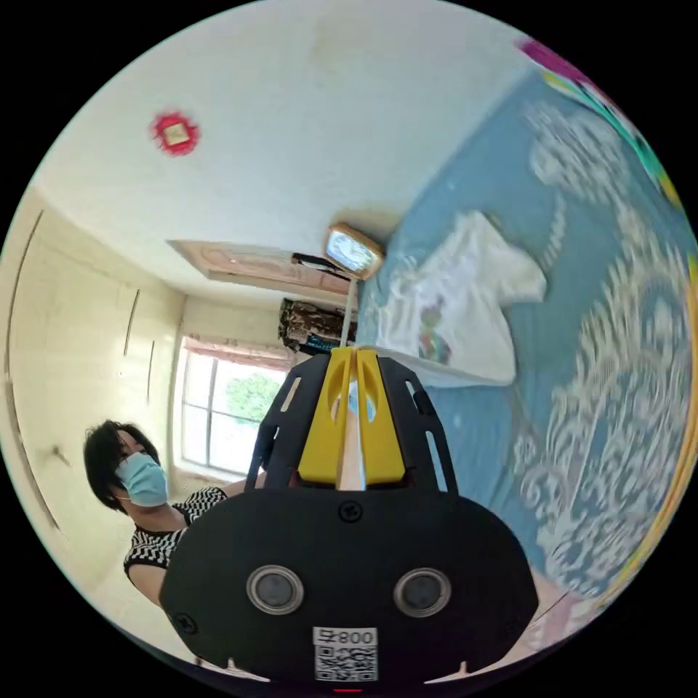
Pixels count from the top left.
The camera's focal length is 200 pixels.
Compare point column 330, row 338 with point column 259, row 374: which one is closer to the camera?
Point column 330, row 338.
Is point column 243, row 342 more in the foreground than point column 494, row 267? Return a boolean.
False
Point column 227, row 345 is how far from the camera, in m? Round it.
3.3 m.
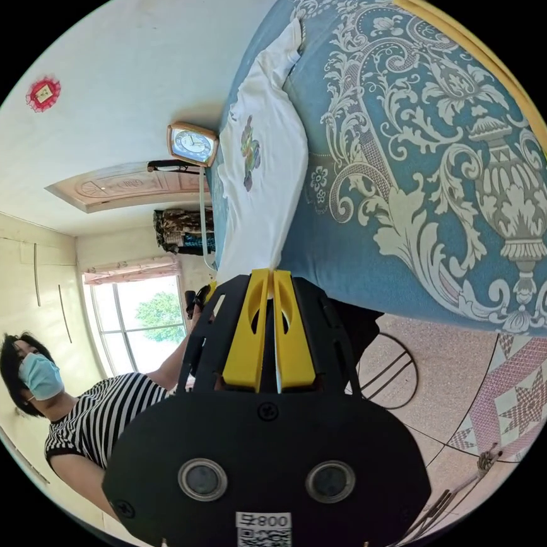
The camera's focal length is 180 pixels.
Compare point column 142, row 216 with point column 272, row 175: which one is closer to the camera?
Point column 272, row 175.
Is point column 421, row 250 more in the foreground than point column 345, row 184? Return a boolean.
True
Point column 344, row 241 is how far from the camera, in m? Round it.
0.2 m.
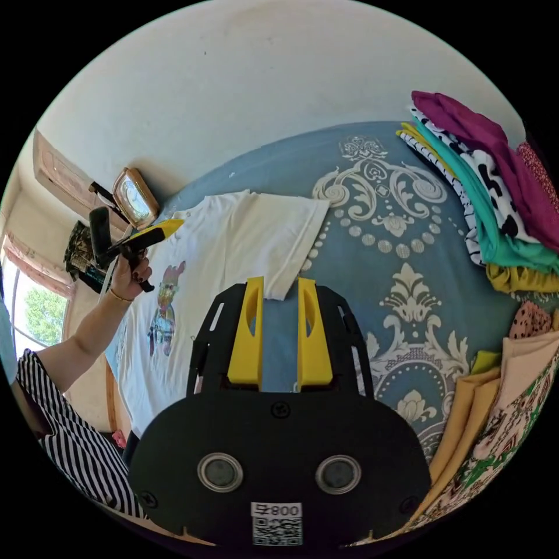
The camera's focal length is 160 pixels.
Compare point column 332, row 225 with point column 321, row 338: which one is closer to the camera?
Point column 321, row 338.
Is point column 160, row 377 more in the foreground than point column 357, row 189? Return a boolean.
False
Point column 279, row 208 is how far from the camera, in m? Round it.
0.3 m.
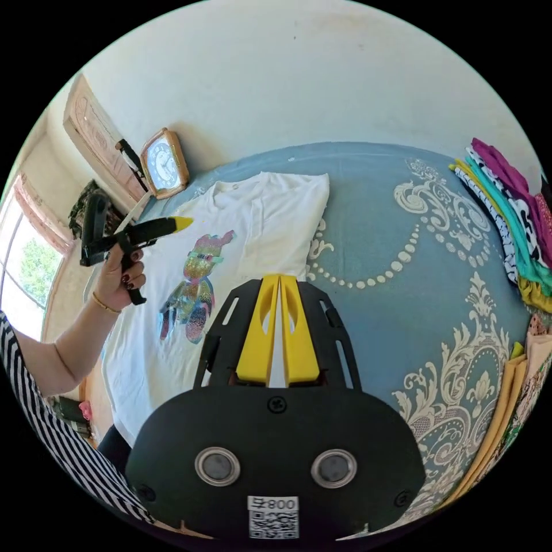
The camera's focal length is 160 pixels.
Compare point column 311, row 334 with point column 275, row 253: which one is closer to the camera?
Point column 311, row 334.
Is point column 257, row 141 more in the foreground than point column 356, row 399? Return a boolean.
False
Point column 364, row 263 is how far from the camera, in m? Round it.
0.2 m.
